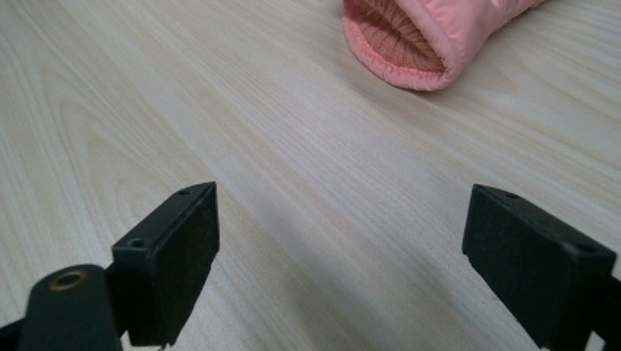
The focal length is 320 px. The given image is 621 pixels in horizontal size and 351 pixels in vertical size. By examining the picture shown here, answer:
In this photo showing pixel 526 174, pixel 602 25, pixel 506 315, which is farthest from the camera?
pixel 602 25

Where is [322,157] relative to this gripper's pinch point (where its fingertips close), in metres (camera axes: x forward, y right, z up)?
(0.038, -0.003, 0.015)

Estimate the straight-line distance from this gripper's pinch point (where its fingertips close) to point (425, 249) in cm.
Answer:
4.4

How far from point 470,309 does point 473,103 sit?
9.5 cm

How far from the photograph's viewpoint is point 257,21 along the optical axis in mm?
204

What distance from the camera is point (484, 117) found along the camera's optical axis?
0.149 meters

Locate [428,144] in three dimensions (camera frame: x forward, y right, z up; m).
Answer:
(0.146, 0.054, 0.014)

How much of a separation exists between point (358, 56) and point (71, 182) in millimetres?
165

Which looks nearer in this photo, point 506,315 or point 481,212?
point 481,212

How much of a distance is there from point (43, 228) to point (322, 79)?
157 millimetres

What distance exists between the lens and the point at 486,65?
0.163 m

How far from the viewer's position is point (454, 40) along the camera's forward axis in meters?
0.130

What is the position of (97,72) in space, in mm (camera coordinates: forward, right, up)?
(201, -135, 66)

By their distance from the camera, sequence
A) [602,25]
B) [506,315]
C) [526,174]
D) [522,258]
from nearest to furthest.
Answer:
[522,258] → [506,315] → [526,174] → [602,25]

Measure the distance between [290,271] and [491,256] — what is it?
7.3 centimetres

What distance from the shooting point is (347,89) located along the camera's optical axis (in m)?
0.167

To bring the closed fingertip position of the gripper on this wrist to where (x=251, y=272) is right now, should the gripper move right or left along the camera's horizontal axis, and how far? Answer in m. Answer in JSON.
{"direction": "left", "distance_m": 0.033}

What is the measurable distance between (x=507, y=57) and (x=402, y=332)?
0.477 feet

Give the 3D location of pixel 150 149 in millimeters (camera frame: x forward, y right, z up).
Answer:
(166, -83, 13)

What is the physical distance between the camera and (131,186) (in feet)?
0.513

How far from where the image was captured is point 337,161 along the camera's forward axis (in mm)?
148

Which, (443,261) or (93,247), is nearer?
(443,261)

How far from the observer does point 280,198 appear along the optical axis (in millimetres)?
143

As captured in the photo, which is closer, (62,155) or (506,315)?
(506,315)

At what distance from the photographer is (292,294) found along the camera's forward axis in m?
0.123

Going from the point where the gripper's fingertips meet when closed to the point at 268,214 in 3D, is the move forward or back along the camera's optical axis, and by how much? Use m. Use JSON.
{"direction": "forward", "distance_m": 0.028}

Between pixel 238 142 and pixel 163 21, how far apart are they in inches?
4.88
